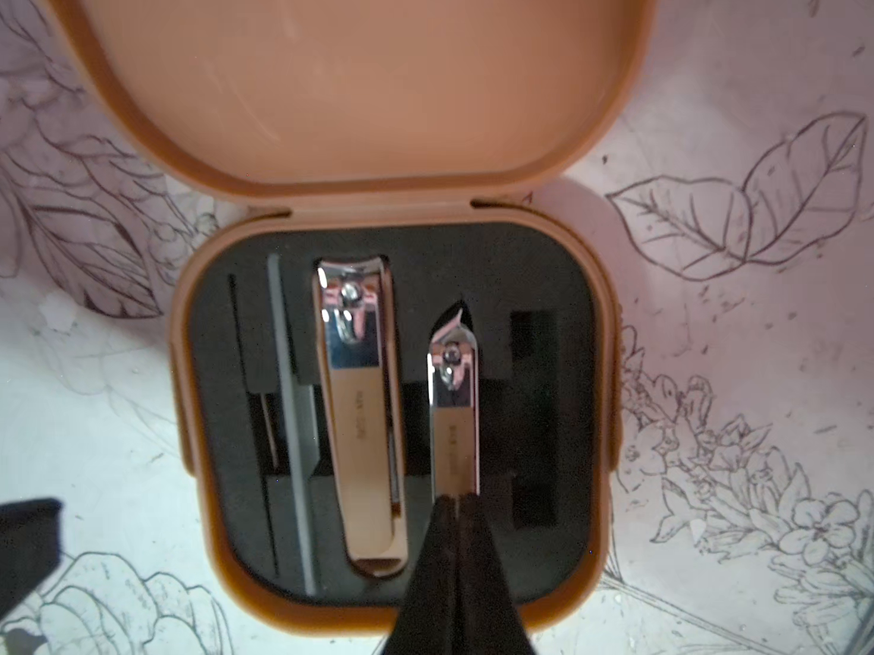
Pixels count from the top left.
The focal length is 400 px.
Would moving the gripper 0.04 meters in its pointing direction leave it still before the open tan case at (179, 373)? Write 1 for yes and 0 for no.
0
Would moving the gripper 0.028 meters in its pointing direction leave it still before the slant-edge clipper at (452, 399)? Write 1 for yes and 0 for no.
0
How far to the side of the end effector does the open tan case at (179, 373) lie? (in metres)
Left 0.069 meters.
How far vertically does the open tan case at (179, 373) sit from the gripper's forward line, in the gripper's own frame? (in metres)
Up 0.027 meters.
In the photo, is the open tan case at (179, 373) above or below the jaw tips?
Above.
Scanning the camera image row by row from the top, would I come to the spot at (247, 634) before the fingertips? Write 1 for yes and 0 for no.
0.
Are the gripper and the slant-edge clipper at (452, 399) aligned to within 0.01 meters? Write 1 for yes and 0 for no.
0
